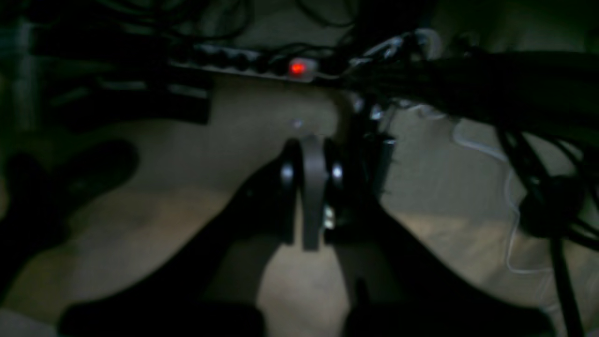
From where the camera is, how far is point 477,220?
1.352ft

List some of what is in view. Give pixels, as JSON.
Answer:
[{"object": "red light", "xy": [298, 68]}]
